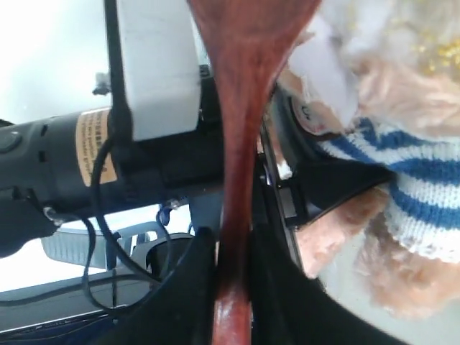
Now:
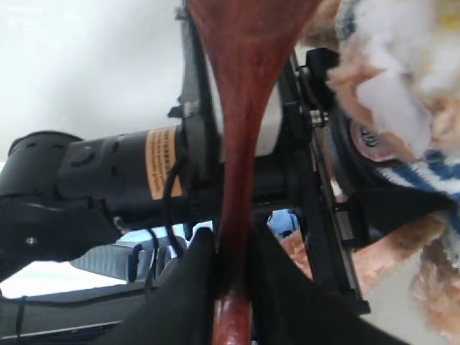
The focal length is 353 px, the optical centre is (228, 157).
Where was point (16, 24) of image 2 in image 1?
out of view
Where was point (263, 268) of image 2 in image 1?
on the gripper
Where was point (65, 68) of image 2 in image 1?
[14, 47]
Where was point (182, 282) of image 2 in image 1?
on the gripper
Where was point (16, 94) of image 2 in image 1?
out of view
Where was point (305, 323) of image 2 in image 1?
on the gripper
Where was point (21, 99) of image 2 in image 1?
out of view
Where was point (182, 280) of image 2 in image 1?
on the gripper
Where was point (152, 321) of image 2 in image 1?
on the gripper
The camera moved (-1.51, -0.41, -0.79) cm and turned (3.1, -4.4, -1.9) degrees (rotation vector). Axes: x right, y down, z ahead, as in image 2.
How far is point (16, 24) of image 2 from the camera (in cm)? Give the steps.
Same point in image 1: out of view, so can't triangulate
Depth by eye ≈ 68.1 cm
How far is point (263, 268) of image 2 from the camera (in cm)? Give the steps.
Same point in image 1: it moves with the camera, so can't triangulate
Depth by eye ≈ 8.7 cm
